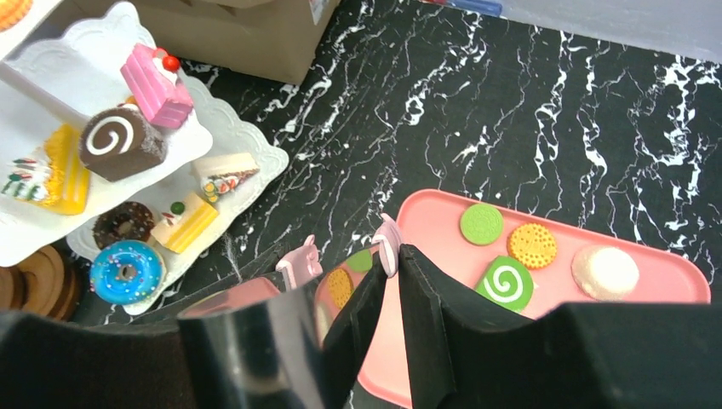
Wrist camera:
Question: Should a gripper that must stay clear of the blue donut avoid moving left from the round orange cookie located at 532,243, as seen by the camera?
Answer: yes

Question: Moving a pointer leftward across the image, is the round orange cookie reached after the swirl cake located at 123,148?
Answer: no

Question: Scanning the photo from its right edge to its left, does the centre come after or before the swirl cake?
Answer: before

Question: If the image were cropped to keep only x >= width / 2, would the blue donut be cut out?
Answer: yes

Question: Moving sideways at a steady speed, the pink tray located at 673,283 would exit the picture slowest by heading which way, right or left?
Answer: left

Question: Suppose the picture is drawn on a screen starting at its bottom row. Which shows up first, the round orange cookie or the swirl cake?
Answer: the round orange cookie

